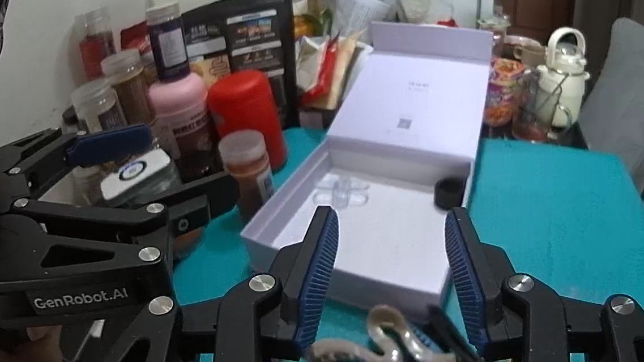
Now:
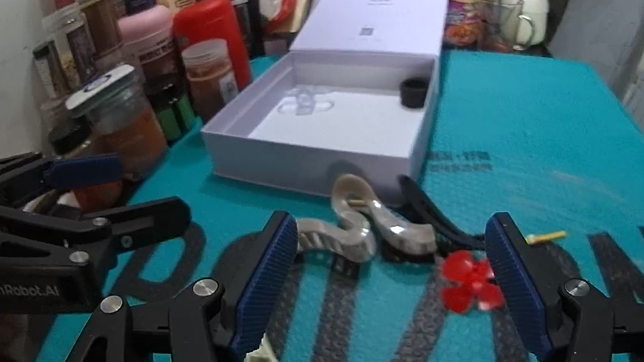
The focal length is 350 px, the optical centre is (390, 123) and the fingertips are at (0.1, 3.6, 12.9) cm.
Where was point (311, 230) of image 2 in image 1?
[348, 352]
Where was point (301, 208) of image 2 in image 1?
[338, 320]
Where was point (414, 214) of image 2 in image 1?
[439, 338]
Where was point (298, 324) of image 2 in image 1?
out of view
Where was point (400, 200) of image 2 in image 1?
[427, 319]
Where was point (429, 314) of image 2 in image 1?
out of view
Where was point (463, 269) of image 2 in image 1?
out of view
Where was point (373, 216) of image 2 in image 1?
[403, 342]
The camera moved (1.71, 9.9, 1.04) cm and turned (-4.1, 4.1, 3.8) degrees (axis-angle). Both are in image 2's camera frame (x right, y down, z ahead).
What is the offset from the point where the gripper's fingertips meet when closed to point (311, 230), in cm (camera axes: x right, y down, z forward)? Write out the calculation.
Same point in image 1: (348, 352)
Lens distortion: too large to triangulate
Estimated depth ≈ 25.3 cm
Right of the camera ≈ -6.0 cm
Down from the camera ≈ 8.2 cm
Offset = (right, down, depth) - fingertips = (-6.0, 8.2, 25.3) - (0.1, 3.6, 12.9) = (-6.1, 4.6, 12.4) cm
Would closing now pinch that exact spot? no
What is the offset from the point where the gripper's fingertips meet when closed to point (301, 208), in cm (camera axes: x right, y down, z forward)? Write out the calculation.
Same point in image 1: (338, 320)
Lens distortion: too large to triangulate
Estimated depth ≈ 31.5 cm
Right of the camera ≈ -8.4 cm
Down from the camera ≈ 8.0 cm
Offset = (right, down, depth) - fingertips = (-8.4, 8.0, 31.5) - (0.1, 3.6, 12.9) = (-8.5, 4.4, 18.6) cm
Would closing now pinch that exact spot? no
